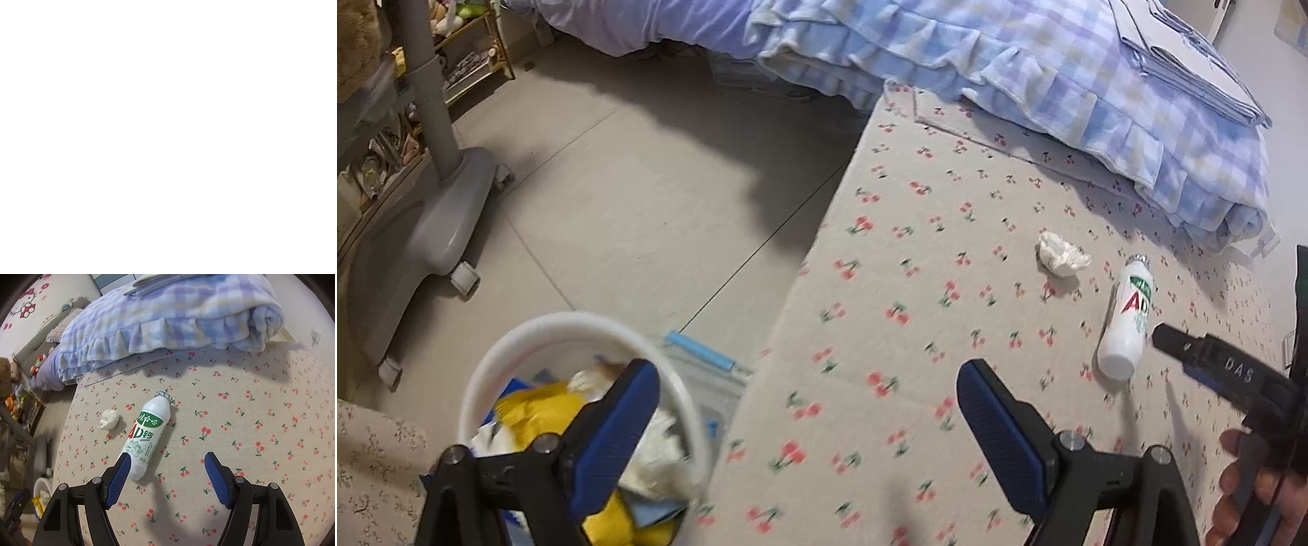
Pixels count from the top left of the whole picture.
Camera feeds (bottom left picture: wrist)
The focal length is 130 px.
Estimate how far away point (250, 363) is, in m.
0.187
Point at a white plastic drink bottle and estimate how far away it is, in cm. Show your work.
Location: (146, 435)
Edge pixels: (131, 428), (158, 440)
Apparent size = √((158 − 131)² + (440 − 428)²) = 30 px
Actual size ≈ 3.5 cm
Depth = focal length × actual size ÷ apparent size = 130 × 3.5 ÷ 30 = 15.2 cm
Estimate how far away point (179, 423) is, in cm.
17.6
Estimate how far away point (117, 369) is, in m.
0.261
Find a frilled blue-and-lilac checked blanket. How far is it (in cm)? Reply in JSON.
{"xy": [168, 315], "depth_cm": 15.1}
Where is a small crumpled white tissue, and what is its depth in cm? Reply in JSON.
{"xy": [109, 419], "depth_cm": 18.5}
